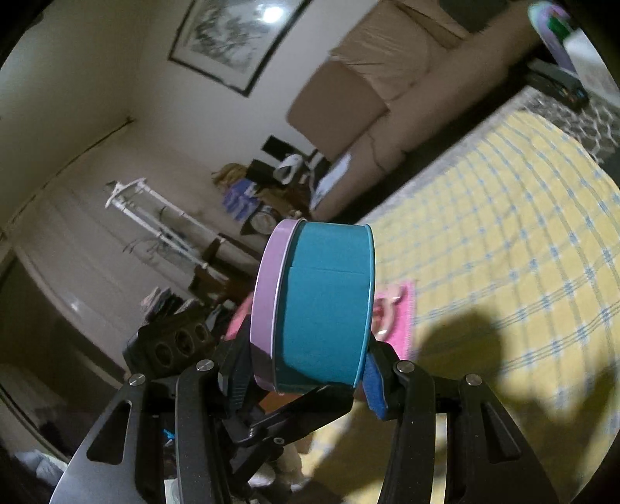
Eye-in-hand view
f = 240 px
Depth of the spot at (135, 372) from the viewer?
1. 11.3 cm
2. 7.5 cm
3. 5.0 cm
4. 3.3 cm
1.
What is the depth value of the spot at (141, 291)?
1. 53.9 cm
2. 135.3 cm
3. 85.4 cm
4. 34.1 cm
2.
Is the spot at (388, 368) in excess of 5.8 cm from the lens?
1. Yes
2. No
1.
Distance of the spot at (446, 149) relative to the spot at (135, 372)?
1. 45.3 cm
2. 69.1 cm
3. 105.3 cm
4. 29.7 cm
3.
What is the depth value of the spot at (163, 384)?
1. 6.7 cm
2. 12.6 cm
1.
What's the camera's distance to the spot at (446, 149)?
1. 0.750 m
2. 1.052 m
1.
